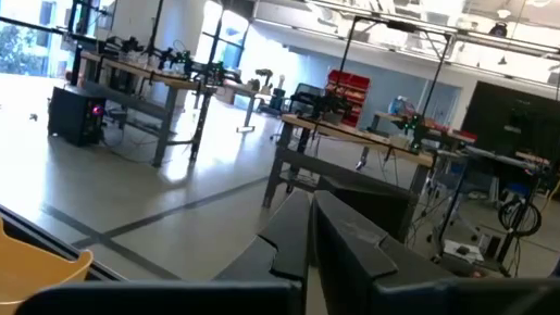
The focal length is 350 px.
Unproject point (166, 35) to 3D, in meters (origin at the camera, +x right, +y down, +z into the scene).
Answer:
(-1.349, -1.463, 4.189)

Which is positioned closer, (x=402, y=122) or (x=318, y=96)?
(x=402, y=122)

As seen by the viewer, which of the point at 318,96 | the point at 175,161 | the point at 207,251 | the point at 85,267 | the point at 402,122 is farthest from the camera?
the point at 175,161

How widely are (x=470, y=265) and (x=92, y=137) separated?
3447mm

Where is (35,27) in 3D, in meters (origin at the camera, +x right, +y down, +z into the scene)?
(-2.945, -1.565, 4.208)

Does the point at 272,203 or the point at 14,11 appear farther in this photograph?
the point at 14,11

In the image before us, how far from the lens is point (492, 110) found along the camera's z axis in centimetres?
270.9

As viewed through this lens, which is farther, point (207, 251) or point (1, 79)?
point (1, 79)

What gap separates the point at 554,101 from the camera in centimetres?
256.3

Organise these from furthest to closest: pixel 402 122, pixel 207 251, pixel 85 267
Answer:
pixel 402 122
pixel 207 251
pixel 85 267

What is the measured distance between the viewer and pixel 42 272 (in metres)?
0.377

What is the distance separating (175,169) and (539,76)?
4501 mm

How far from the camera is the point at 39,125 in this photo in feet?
11.336

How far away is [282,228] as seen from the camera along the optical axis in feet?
0.256

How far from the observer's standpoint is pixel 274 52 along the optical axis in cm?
476.7

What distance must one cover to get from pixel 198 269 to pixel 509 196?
8.651ft

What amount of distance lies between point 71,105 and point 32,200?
4.333 ft

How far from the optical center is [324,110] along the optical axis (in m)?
3.078

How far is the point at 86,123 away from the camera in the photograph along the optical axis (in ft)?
10.507

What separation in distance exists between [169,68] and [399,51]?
9.111 feet

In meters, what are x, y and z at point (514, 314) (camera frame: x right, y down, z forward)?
(0.024, 0.016, 0.035)

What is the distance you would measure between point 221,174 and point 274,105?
1.535m

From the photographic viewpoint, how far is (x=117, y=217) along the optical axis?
2.223 meters
